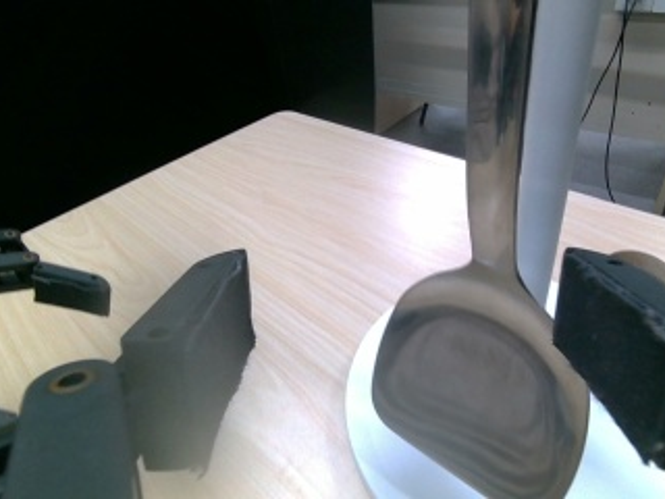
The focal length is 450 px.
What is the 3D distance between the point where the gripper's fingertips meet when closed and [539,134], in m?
0.09

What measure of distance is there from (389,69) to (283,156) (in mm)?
1291

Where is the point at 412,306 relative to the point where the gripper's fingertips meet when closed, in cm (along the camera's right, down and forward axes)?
(1.5, 1.6, 6.2)

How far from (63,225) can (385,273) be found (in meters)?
0.39

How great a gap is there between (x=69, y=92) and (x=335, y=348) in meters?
1.23

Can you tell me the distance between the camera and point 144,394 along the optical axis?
0.228 feet

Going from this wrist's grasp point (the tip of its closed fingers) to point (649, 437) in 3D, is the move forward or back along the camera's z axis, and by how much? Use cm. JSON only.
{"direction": "back", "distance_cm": 4.2}

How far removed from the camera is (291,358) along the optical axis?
1.096ft

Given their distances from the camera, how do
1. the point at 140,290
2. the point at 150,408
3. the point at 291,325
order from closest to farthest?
the point at 150,408 < the point at 291,325 < the point at 140,290

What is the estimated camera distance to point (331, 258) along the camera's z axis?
418mm

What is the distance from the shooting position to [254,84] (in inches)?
62.92

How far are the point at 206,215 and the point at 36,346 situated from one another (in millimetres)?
202

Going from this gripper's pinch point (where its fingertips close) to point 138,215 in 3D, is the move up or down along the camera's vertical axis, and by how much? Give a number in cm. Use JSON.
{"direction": "up", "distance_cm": 4.6}

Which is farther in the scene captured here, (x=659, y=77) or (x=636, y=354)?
(x=659, y=77)

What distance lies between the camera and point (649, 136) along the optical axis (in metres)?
1.25

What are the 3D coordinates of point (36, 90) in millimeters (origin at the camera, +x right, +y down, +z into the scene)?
(-737, -398, 1172)

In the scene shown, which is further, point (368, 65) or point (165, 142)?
point (165, 142)

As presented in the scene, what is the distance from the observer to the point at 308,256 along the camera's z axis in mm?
427

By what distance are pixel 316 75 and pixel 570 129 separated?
135.3 centimetres

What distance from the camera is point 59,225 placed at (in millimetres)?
547

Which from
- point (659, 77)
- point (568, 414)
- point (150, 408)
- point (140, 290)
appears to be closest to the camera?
point (150, 408)

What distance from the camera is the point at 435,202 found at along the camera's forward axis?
1.523 ft

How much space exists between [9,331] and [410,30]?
1537 mm

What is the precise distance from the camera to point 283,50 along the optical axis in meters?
1.42

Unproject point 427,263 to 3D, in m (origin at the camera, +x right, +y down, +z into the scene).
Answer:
(0.084, 0.012, 0.394)

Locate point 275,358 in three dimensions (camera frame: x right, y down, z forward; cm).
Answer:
(-4.2, 8.0, 33.7)

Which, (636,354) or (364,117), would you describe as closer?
(636,354)
